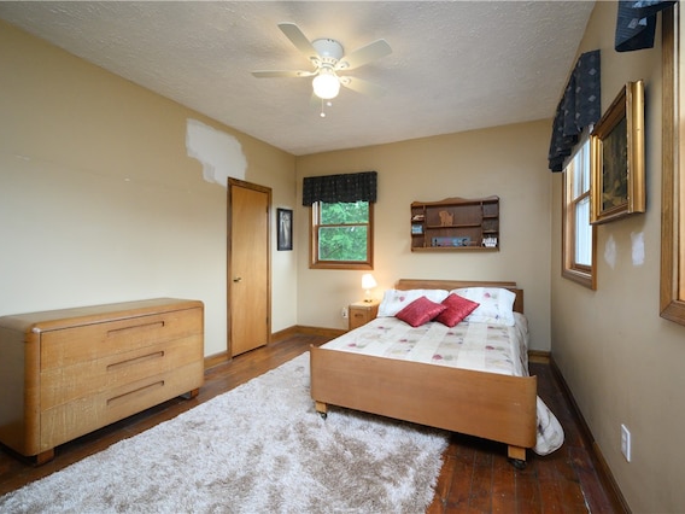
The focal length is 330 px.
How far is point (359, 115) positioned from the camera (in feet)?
11.4

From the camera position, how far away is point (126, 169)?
2.84 metres

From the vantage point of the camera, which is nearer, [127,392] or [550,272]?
[127,392]

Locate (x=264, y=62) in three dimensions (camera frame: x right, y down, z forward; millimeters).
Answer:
(-595, -1506, 2536)

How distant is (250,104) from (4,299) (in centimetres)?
244

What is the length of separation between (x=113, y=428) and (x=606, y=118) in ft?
11.8

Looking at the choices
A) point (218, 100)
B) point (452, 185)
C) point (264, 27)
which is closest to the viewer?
point (264, 27)

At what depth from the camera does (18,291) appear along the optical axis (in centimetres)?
221

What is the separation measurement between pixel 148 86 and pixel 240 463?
312 centimetres

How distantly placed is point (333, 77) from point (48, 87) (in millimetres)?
2017

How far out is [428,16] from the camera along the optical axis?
2003 mm

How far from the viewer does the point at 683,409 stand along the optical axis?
100 cm

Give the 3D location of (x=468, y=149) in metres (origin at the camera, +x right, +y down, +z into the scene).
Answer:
(1.55, -1.32, 3.94)

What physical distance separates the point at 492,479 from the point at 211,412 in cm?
199

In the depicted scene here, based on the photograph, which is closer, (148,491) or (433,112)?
(148,491)

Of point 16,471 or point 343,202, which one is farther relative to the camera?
point 343,202

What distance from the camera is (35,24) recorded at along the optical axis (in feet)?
7.16

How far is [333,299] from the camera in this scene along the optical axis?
188 inches

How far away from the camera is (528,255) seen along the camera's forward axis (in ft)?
12.1

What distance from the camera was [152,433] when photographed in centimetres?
225

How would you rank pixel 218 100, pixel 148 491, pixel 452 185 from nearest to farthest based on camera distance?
pixel 148 491, pixel 218 100, pixel 452 185

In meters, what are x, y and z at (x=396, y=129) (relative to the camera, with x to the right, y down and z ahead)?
(0.66, -1.54, 3.91)

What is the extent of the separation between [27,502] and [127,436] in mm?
621
